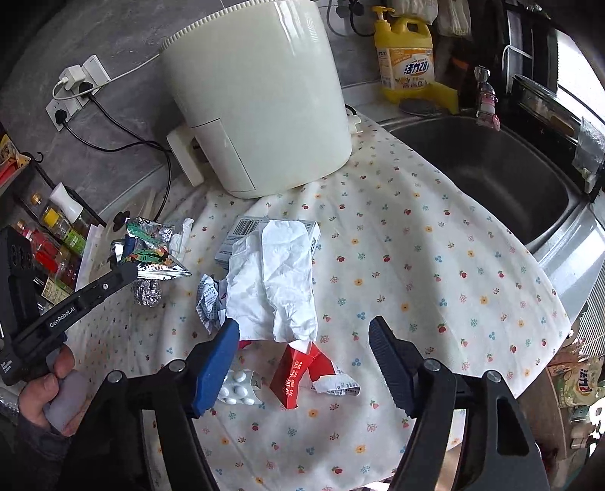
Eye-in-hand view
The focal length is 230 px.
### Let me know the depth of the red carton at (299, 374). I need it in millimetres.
I'd say 162mm.

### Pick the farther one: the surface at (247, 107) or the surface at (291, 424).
The surface at (247, 107) sits farther back.

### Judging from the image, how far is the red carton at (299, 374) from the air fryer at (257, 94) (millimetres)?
Just about 262mm.

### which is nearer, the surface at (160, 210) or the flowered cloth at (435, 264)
The flowered cloth at (435, 264) is nearer the lens.

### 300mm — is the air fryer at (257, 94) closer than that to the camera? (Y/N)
Y

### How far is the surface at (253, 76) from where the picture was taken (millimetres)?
Close to 175mm.

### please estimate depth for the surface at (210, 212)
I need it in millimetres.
325mm from the camera.

